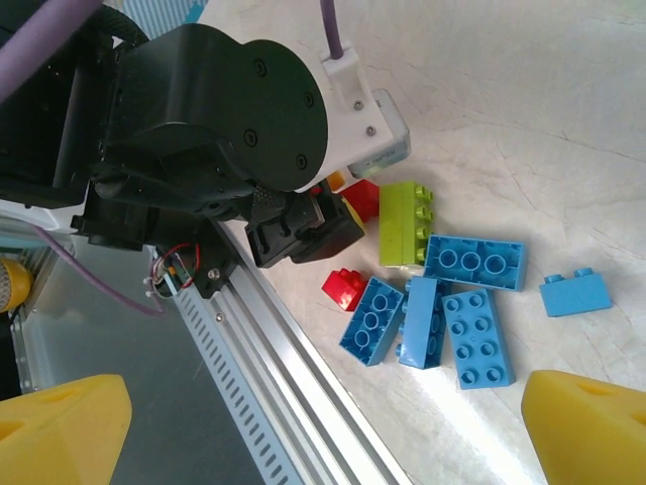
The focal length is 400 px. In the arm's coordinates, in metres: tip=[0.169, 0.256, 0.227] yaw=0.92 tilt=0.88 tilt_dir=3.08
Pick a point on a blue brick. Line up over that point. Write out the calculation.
Blue brick: pixel (482, 363)
Where the gripper would land: (501, 356)
Error right in the image ≈ -0.012 m
Error up in the image ≈ -0.004 m
Image right, in the arm's axes = (cos(yaw), sin(yaw)) = (cos(0.92), sin(0.92)) = (0.606, 0.796)
Image up, in the arm's axes = (-sin(yaw), cos(yaw)) = (-0.796, 0.606)
Move = error right × image right + error up × image up = -0.012 × (0.606, 0.796) + (-0.004) × (-0.796, 0.606) = (-0.004, -0.012) m
Goal = tip + move = (0.169, 0.256) + (-0.004, -0.012) = (0.165, 0.244) m
Length of the move = √((-0.004)² + (-0.012)²) = 0.013 m
Lined up before the move (within 0.02 m)? 0.013 < 0.02, so yes
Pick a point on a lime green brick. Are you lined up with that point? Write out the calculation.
Lime green brick: pixel (405, 202)
Where the gripper would land: (501, 356)
Error right in the image ≈ -0.053 m
Error up in the image ≈ 0.112 m
Image right, in the arm's axes = (cos(yaw), sin(yaw)) = (cos(0.92), sin(0.92)) = (0.606, 0.796)
Image up, in the arm's axes = (-sin(yaw), cos(yaw)) = (-0.796, 0.606)
Move = error right × image right + error up × image up = -0.053 × (0.606, 0.796) + 0.112 × (-0.796, 0.606) = (-0.121, 0.026) m
Goal = tip + move = (0.169, 0.256) + (-0.121, 0.026) = (0.048, 0.282) m
Length of the move = √((-0.121)² + 0.026²) = 0.124 m
Lined up (within 0.02 m)? 0.124 ≥ 0.02, so no
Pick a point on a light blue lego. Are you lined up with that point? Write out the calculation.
Light blue lego: pixel (581, 293)
Where the gripper would land: (501, 356)
Error right in the image ≈ 0.049 m
Error up in the image ≈ 0.036 m
Image right, in the arm's axes = (cos(yaw), sin(yaw)) = (cos(0.92), sin(0.92)) = (0.606, 0.796)
Image up, in the arm's axes = (-sin(yaw), cos(yaw)) = (-0.796, 0.606)
Move = error right × image right + error up × image up = 0.049 × (0.606, 0.796) + 0.036 × (-0.796, 0.606) = (0.001, 0.061) m
Goal = tip + move = (0.169, 0.256) + (0.001, 0.061) = (0.170, 0.317) m
Length of the move = √(0.001² + 0.061²) = 0.061 m
Lined up (within 0.02 m)? 0.061 ≥ 0.02, so no
